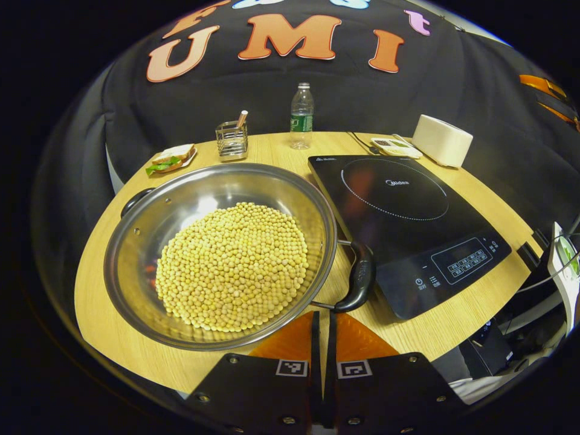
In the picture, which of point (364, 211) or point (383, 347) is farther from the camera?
point (364, 211)

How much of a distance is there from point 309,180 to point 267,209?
0.14m

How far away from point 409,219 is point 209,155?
0.54m

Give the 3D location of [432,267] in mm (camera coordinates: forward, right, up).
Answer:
(161, 153, -63)

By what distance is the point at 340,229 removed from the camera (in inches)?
9.80

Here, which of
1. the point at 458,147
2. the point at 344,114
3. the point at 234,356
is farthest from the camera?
the point at 344,114

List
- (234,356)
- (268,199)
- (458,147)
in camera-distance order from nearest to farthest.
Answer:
(234,356), (268,199), (458,147)

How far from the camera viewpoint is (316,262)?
203mm

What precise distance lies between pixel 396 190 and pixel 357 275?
0.650 ft

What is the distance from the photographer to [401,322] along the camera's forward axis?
0.13 metres

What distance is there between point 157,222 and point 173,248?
0.167 feet

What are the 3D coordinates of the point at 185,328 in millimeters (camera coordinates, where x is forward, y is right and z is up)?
(146, -115, -127)

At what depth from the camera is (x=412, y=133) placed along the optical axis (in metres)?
0.59

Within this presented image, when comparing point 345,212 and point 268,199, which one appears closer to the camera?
point 345,212

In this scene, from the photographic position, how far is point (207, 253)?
232 mm

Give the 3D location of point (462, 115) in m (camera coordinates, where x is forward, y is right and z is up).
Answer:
(0.456, 0.709, 0.521)

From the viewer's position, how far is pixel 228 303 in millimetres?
182

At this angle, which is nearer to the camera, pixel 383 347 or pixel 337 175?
pixel 383 347

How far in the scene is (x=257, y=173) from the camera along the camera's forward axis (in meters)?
0.27

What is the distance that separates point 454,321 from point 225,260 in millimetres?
306

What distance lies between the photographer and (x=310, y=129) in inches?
19.10

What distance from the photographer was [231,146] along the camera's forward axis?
17.72 inches

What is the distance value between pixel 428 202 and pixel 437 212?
2.7 cm
